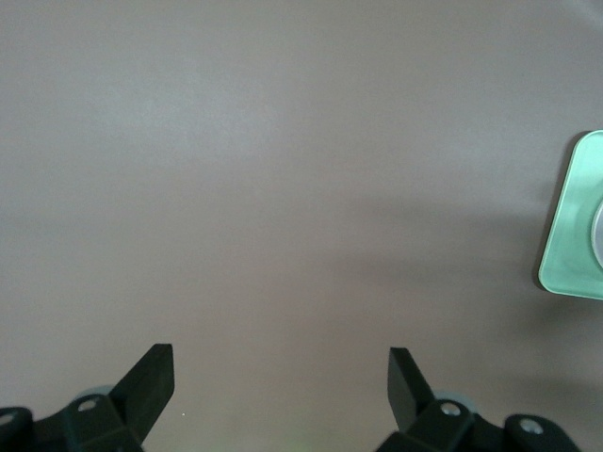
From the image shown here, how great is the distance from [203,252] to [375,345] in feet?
1.098

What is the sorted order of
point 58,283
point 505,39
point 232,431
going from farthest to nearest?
1. point 232,431
2. point 58,283
3. point 505,39

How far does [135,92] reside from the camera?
0.560 m

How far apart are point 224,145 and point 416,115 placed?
30.2cm

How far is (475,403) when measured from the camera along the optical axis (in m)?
0.651

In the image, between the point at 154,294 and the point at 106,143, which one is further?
the point at 154,294

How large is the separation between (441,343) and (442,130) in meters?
0.358

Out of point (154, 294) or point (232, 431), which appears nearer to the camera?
point (154, 294)

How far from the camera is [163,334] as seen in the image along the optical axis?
636mm

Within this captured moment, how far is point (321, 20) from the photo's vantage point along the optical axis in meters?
0.538

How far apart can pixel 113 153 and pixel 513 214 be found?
65.0 centimetres

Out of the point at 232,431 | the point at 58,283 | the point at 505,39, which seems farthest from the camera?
the point at 232,431

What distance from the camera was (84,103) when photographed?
56.4cm

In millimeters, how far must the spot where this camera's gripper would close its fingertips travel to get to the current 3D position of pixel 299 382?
527

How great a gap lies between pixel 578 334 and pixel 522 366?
0.109 m

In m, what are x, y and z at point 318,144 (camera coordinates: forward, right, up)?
(0.572, 0.023, 0.134)

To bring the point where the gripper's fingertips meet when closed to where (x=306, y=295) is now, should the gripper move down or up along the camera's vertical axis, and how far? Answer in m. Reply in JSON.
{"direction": "down", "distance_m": 0.048}

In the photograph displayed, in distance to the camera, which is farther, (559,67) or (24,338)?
(24,338)

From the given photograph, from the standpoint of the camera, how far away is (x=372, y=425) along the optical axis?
662 mm

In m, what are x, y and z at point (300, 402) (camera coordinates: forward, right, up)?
(0.656, -0.008, -0.311)

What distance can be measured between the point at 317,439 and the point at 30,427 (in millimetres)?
664

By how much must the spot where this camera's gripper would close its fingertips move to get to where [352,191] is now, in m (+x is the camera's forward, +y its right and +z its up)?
(0.420, 0.088, 0.124)

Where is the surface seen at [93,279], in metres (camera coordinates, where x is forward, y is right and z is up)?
(0.618, -0.359, -0.084)

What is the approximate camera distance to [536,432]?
0.094 metres

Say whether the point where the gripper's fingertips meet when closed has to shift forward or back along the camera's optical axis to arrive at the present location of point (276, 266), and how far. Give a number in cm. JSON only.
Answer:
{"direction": "forward", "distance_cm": 44.4}

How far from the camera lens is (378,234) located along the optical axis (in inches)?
23.49

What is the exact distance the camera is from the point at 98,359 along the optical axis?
2.119ft
